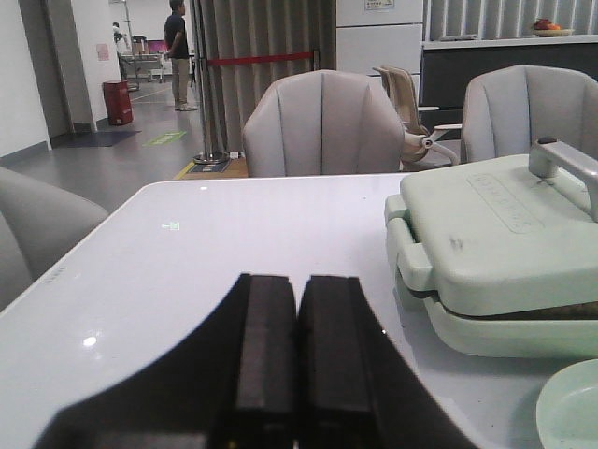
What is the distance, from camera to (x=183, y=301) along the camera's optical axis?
20.42 inches

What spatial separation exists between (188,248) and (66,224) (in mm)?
242

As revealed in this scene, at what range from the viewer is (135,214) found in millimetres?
787

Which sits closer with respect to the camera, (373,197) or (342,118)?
(373,197)

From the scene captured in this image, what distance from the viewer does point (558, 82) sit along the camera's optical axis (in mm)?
1292

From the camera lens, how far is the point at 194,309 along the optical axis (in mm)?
503

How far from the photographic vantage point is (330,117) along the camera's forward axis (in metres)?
1.523

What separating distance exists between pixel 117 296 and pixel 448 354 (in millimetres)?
367

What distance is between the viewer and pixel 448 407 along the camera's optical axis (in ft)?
1.180

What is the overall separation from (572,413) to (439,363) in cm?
10.2

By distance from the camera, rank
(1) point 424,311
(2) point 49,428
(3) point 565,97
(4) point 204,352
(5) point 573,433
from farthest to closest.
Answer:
(3) point 565,97 → (1) point 424,311 → (5) point 573,433 → (4) point 204,352 → (2) point 49,428

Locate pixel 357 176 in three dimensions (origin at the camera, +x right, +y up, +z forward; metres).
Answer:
(0.119, 0.060, 0.947)

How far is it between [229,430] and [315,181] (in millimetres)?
862

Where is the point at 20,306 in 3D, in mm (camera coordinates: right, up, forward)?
(-314, -113, 523)

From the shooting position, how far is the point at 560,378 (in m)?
0.354

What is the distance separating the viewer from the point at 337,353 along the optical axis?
8.6cm

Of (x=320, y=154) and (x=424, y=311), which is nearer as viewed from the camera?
(x=424, y=311)

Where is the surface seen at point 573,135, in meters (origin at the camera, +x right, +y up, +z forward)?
(0.735, 0.189, 1.250)

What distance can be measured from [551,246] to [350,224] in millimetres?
367

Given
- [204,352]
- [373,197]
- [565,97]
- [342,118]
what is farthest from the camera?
[342,118]

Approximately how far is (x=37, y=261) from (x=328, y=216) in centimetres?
46.3

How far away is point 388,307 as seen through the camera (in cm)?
49.0

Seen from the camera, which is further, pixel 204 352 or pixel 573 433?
pixel 573 433
